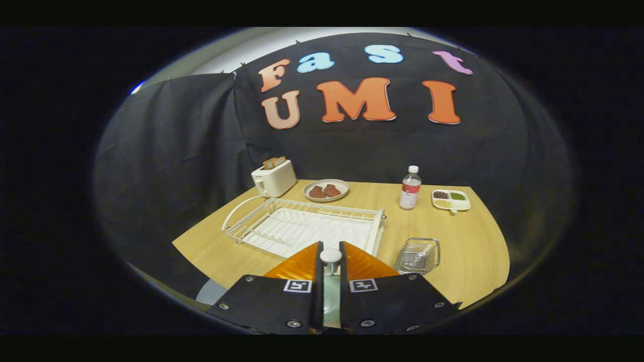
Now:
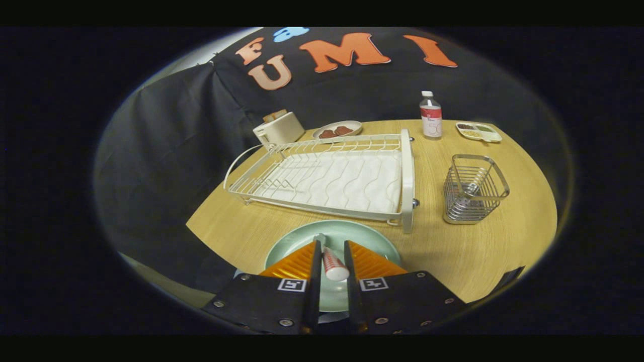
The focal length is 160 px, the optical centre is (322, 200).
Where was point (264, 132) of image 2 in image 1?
[261, 179]
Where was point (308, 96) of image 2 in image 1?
[307, 147]
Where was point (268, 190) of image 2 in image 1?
[260, 238]
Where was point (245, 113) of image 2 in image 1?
[246, 145]
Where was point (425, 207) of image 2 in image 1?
hidden
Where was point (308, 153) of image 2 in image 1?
[298, 210]
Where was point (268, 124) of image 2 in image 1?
[266, 172]
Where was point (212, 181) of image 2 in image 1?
[200, 204]
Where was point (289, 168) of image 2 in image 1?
[279, 221]
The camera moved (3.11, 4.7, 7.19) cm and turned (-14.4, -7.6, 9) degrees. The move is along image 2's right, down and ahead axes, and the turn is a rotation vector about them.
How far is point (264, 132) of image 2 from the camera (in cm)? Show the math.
Match in image 1: (261, 179)
Lens distortion: too large to triangulate
Depth by eye: about 62.6 cm
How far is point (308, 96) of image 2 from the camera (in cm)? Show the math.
Match in image 1: (307, 147)
Lens distortion: too large to triangulate
Depth by eye: about 67.1 cm
